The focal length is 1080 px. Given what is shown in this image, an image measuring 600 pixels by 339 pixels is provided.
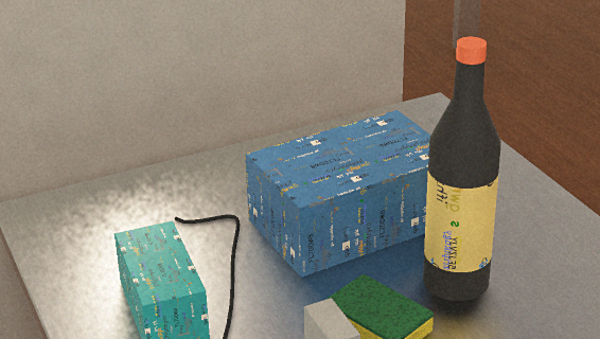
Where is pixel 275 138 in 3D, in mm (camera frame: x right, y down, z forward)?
(-35, -44, 1531)

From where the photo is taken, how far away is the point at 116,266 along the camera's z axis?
50.47 inches

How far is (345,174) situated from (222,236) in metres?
0.180

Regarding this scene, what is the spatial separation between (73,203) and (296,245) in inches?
12.95

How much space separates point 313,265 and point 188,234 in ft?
0.572

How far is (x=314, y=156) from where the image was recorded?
51.09 inches

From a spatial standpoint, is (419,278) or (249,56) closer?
(419,278)

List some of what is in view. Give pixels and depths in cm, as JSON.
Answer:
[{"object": "bottle", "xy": [462, 184], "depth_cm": 113.1}, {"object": "block", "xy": [332, 337], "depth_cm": 109.3}]

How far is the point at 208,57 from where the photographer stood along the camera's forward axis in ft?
5.213

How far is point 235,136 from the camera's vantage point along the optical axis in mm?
1677

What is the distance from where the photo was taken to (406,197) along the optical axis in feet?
4.195

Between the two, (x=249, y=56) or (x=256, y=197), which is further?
(x=249, y=56)

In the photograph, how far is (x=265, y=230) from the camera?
1.315 metres

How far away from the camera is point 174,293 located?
3.686ft

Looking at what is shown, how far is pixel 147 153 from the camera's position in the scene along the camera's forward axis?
1.622 m

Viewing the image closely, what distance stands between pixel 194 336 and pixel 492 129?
38.2cm

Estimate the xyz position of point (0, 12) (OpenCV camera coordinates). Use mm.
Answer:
(-391, -206, 1421)
